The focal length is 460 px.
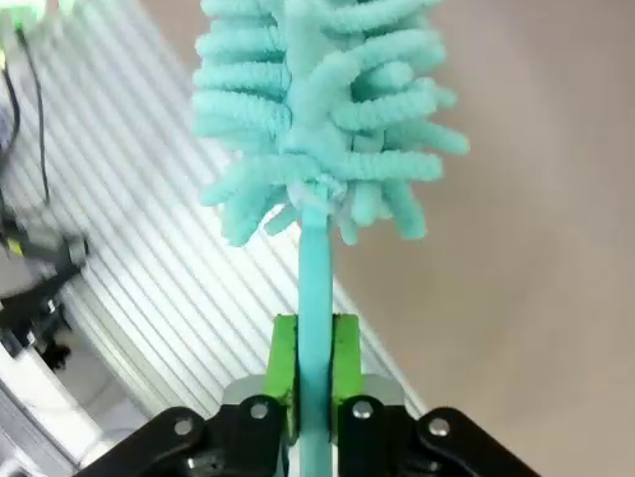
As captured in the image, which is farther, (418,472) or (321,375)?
(321,375)

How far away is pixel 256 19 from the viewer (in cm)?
11.4

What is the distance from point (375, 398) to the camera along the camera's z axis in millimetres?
106

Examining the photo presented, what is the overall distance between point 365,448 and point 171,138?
1.693 ft

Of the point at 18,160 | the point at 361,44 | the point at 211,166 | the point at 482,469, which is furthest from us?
the point at 18,160

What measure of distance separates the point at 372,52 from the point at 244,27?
0.04 m

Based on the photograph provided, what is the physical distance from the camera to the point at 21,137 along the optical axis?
1.936 feet

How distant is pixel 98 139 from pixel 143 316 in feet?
0.87

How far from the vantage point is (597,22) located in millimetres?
266

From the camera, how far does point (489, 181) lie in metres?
0.33

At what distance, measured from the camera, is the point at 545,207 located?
0.32 metres

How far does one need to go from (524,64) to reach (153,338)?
604 millimetres

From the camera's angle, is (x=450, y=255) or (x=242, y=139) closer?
(x=242, y=139)

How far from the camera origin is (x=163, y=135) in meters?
0.54

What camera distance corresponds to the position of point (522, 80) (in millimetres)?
297

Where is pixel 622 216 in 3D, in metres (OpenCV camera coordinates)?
(0.241, -0.017, 0.308)

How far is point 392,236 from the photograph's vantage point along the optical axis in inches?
14.32

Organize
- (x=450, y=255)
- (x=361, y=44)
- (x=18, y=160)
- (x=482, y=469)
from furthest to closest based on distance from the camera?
(x=18, y=160) > (x=450, y=255) > (x=361, y=44) > (x=482, y=469)

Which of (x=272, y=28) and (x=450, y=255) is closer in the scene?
(x=272, y=28)

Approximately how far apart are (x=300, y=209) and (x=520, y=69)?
25.5 cm

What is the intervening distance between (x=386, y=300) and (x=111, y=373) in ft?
1.80

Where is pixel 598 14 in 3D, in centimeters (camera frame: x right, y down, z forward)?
(20.6, -16.1, 26.3)

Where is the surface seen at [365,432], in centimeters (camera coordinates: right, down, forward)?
(1.0, 4.2, 9.3)
